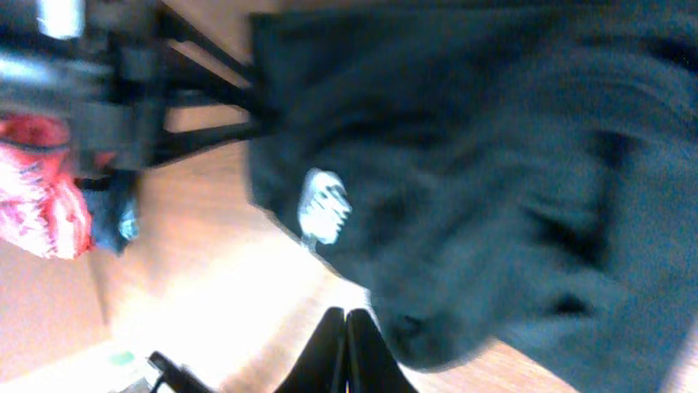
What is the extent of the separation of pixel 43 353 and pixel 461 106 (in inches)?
41.33

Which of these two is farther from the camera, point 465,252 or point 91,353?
point 91,353

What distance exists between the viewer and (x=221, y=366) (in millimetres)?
443

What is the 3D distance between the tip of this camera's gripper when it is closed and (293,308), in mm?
228

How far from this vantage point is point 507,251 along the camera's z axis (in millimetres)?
159

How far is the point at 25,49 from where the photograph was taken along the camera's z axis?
0.144 metres

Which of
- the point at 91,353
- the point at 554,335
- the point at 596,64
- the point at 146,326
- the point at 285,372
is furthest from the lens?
the point at 91,353

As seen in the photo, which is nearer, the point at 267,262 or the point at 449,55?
the point at 449,55

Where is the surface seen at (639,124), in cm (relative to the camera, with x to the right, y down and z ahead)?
(10.5, -2.5, 12.6)

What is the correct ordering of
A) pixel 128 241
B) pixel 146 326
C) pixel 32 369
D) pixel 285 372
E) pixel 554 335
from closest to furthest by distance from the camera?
pixel 554 335
pixel 285 372
pixel 128 241
pixel 146 326
pixel 32 369

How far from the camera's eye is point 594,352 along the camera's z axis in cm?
15.2

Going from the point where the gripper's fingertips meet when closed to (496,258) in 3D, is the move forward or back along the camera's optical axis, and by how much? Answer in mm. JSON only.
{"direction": "forward", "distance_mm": 68}

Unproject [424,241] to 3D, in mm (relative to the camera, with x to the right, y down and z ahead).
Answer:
(40, 23, 179)

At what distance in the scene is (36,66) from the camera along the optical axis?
0.481 feet

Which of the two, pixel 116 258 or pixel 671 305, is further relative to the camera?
pixel 116 258

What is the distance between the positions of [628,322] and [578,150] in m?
0.074

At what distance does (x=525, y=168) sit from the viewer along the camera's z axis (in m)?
0.150

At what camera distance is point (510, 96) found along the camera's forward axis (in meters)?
0.151

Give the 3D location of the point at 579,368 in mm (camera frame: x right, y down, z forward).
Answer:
(105, 78, 157)

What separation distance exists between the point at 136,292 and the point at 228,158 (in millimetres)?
450

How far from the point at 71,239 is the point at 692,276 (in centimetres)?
65.8

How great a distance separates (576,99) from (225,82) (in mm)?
174

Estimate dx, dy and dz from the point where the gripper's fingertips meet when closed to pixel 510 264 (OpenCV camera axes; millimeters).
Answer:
(75, -3, 65)

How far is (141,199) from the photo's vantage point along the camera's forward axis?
0.511 metres

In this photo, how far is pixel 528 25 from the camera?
14.7cm

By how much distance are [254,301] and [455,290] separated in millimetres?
236

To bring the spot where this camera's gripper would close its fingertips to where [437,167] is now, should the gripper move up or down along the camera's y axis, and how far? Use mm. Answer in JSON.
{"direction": "up", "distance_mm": 48}
